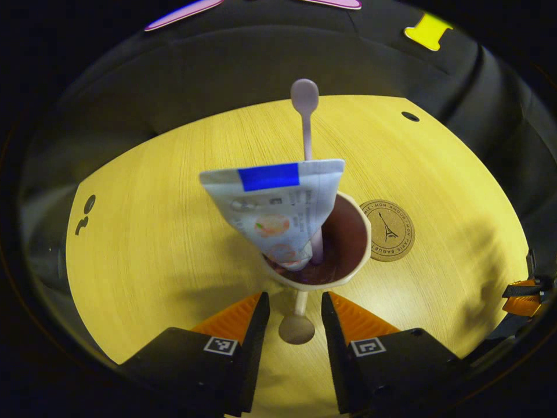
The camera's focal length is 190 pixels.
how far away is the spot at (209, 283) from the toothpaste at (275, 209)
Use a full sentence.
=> Measured in 3D, the distance from the toothpaste at (275, 209) to the spot at (209, 283) is 172 millimeters.
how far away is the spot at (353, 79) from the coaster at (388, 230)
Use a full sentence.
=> Measured in 3D, the distance from the coaster at (388, 230) to the spot at (353, 79) is 412 millimeters.
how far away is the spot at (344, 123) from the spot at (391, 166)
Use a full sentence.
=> Measured in 3D, the distance from the spot at (391, 166) to the spot at (344, 123) is 142 millimeters.
